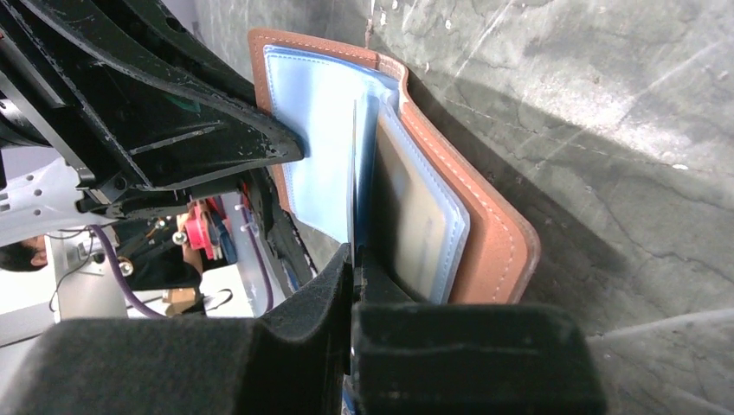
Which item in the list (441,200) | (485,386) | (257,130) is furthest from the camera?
(257,130)

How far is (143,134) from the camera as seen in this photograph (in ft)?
0.58

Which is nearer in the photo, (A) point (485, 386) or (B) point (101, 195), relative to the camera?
(A) point (485, 386)

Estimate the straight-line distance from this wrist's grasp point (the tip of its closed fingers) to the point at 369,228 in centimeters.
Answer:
1.0

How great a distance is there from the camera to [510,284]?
8.8 cm

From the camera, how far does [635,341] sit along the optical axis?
0.08m

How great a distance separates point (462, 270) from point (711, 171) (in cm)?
5.6

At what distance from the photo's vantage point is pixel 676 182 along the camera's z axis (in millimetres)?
66

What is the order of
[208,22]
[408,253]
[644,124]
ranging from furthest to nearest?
[208,22]
[408,253]
[644,124]

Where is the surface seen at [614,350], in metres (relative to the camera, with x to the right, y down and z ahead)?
(0.055, 0.033, 0.084)

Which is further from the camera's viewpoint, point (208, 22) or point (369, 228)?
point (208, 22)

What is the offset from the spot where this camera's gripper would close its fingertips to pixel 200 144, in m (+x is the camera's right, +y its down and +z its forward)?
(-0.078, -0.048, 0.031)

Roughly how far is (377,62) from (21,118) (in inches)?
6.84

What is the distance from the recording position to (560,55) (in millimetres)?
79

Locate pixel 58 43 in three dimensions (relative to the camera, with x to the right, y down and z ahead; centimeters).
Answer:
(-12.4, -6.4, 14.6)

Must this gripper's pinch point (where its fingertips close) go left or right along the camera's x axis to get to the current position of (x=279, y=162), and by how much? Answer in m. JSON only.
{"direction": "left", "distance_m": 0.039}

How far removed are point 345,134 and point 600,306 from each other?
10.9 cm

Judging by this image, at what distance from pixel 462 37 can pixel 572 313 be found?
0.08 meters

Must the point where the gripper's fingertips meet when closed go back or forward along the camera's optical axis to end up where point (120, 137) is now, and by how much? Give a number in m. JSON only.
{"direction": "forward", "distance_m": 0.020}

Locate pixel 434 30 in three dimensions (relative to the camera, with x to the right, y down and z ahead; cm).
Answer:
(1.8, -5.3, 11.2)

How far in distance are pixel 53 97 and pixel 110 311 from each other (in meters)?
0.97

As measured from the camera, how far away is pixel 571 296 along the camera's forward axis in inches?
3.58

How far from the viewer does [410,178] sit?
0.370 ft

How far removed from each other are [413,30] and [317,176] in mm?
86

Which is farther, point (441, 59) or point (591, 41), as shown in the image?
point (441, 59)

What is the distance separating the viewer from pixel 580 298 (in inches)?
3.50

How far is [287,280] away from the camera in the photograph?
1.197ft
